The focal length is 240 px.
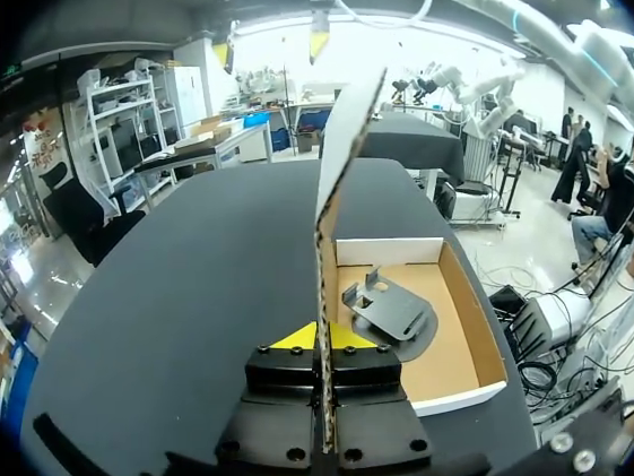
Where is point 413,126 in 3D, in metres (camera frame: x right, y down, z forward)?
(0.568, -0.669, 1.225)

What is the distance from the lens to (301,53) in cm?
344.5

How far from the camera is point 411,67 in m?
3.004

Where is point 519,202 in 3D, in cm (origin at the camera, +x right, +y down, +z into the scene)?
(222.9, -39.8, 190.6)

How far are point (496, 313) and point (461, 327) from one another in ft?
3.434

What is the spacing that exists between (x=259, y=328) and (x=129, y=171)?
302.2 cm

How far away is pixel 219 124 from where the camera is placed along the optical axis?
4.764 feet

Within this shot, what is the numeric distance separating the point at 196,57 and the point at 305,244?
188.77 inches

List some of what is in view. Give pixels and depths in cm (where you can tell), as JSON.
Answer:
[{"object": "lid", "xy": [340, 154]}, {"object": "stand", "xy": [393, 311], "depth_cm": 23.0}]

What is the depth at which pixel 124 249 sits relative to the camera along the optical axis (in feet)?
1.320

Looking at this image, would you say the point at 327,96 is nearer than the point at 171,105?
No

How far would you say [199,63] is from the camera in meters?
3.086

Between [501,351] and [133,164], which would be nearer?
[501,351]

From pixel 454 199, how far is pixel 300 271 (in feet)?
4.994

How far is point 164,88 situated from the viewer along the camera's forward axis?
8.279 ft

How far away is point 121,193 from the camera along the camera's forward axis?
1.324 m

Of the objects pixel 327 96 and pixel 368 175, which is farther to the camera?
pixel 327 96

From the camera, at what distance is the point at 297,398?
0.064 meters
